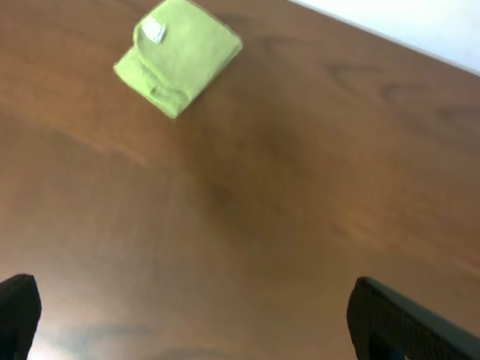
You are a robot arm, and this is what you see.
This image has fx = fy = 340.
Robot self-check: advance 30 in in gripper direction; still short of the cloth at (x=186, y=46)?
nope
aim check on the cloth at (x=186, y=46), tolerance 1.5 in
yep
